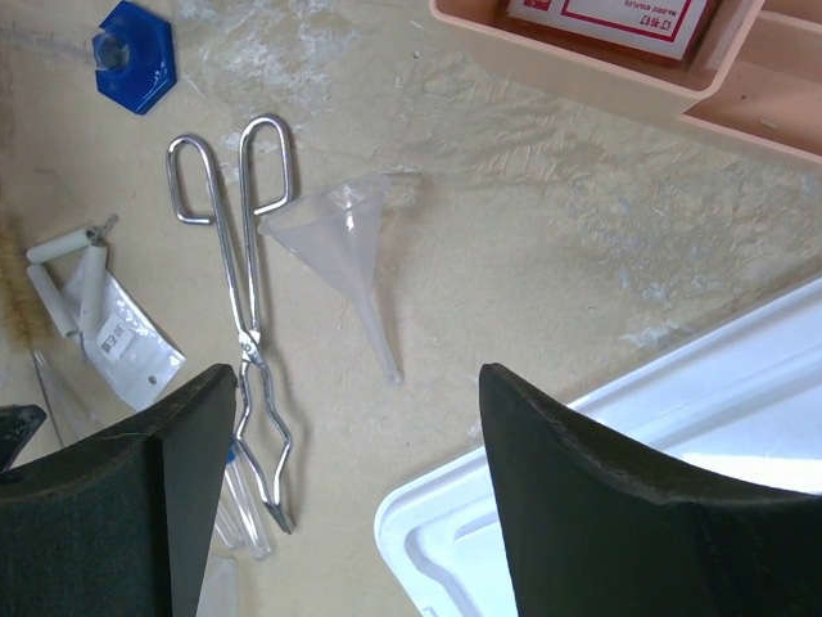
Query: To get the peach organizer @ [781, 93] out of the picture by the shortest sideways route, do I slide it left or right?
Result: right
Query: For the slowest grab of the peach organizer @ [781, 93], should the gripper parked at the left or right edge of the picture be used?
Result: left
